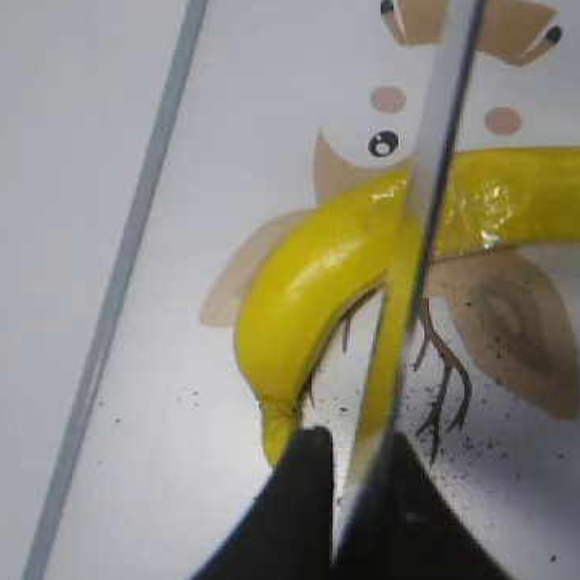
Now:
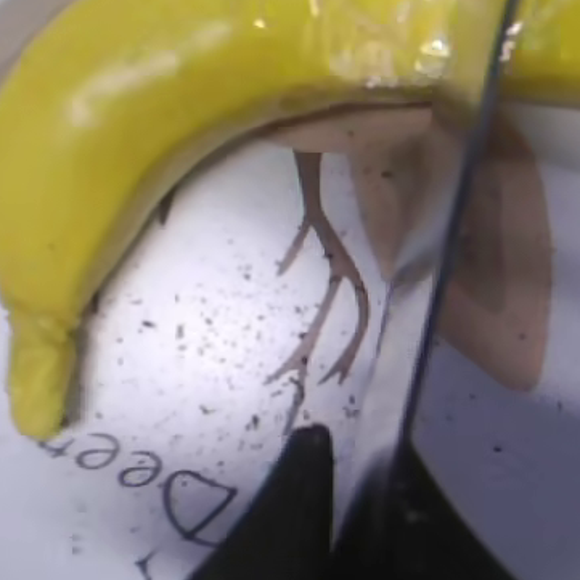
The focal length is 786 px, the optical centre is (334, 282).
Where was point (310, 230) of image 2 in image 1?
[429, 342]
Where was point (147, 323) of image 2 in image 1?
[342, 409]
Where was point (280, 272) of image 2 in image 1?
[415, 369]
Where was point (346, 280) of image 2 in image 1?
[454, 368]
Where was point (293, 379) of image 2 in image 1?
[431, 431]
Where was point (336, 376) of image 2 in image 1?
[456, 426]
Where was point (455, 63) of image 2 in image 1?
[492, 246]
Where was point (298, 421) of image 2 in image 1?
[437, 456]
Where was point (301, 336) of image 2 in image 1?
[432, 404]
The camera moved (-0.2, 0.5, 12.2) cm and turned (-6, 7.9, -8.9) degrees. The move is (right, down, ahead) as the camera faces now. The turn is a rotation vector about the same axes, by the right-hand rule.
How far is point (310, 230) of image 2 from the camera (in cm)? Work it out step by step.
Match in image 1: (429, 342)
Lens distortion: small
Without the rotation = (429, 342) rotated by (6, -7.9, 8.9) degrees = (316, 265)
Disparity in y = 265 - 230 = 35 px
Pixels from centre = 265 - 282 = -17 px
Depth = (focal length * move down - pixels from centre * move ahead) / disparity = (786 * 0.5 - (-17) * 12.2) / 35 = (393 - (-207.4)) / 35 = 600.4 / 35 = 17.2 cm
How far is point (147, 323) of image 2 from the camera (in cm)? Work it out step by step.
Match in image 1: (342, 409)
Lens distortion: small
Without the rotation = (342, 409) rotated by (6, -7.9, 8.9) degrees = (221, 318)
Disparity in x = 221 - 147 = 74 px
Pixels from centre = 221 - 334 = -113 px
Depth = (focal length * move right - pixels from centre * move ahead) / disparity = (786 * (-0.2) - (-113) * 12.2) / 74 = (-157.2 - (-1378.6)) / 74 = 1221.4 / 74 = 16.5 cm
